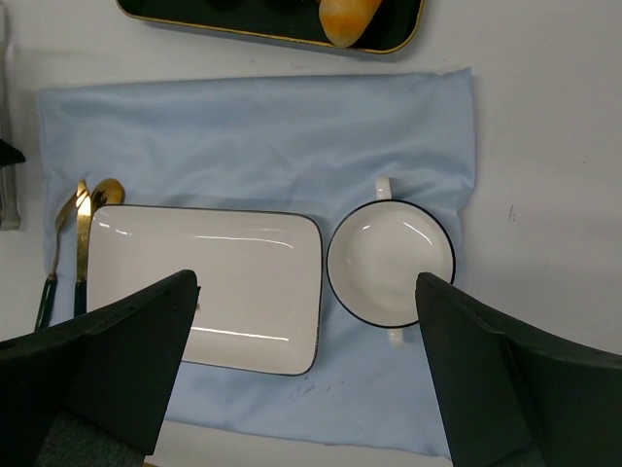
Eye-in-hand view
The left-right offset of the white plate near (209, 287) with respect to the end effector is 4.2 inches left.
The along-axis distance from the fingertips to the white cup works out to 4.9 inches.
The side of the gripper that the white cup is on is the right.
